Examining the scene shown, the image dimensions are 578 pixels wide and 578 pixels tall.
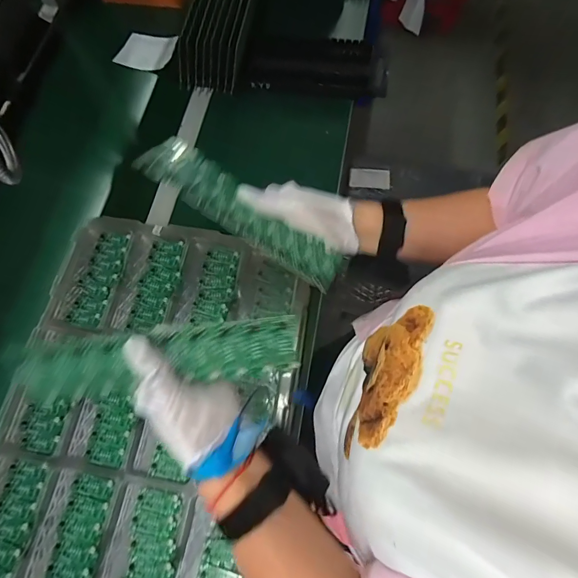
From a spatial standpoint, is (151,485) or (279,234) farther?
(151,485)

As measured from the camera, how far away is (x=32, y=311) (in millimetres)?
815

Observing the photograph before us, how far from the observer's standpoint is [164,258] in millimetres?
591

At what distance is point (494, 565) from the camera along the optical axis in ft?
0.503

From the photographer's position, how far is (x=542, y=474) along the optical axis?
157 mm

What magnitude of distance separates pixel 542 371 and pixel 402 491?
91 mm

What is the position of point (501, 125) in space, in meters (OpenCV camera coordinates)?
(0.960, -0.745, 1.606)

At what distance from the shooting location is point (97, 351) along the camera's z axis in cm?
29.0

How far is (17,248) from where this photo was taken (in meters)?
0.778

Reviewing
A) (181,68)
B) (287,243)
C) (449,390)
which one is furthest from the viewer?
(181,68)

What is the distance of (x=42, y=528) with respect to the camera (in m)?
0.484

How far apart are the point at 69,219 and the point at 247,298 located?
1.908ft

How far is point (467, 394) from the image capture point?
0.649 feet

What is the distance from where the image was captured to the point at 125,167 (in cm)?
104.1

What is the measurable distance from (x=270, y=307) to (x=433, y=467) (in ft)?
1.320

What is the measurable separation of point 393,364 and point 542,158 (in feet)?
0.774

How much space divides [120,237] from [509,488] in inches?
24.16

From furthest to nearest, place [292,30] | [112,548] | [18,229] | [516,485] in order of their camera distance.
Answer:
1. [292,30]
2. [18,229]
3. [112,548]
4. [516,485]

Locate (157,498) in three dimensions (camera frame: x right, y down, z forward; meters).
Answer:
(-0.174, 0.275, 0.488)

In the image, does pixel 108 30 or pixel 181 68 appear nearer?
pixel 181 68

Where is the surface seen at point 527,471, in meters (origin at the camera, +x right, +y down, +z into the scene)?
(0.103, 0.078, 0.161)

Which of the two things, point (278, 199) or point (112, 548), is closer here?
point (278, 199)

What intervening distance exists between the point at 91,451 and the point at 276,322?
1.280 ft
